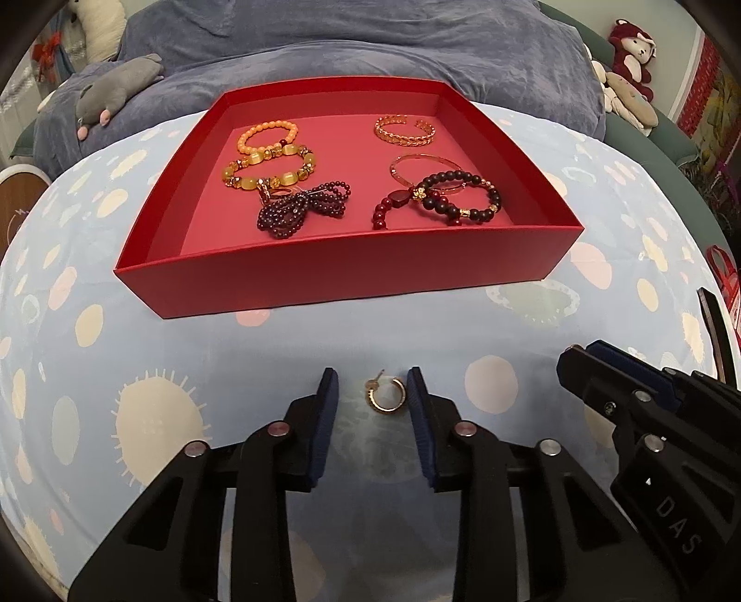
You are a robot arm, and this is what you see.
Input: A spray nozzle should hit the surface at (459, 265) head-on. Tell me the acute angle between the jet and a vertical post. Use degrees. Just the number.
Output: 90
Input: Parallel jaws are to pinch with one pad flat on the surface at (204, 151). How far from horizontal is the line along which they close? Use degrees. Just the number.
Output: 1
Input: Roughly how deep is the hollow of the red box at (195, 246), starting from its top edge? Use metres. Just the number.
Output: 0.048
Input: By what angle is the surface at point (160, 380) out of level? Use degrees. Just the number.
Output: 0
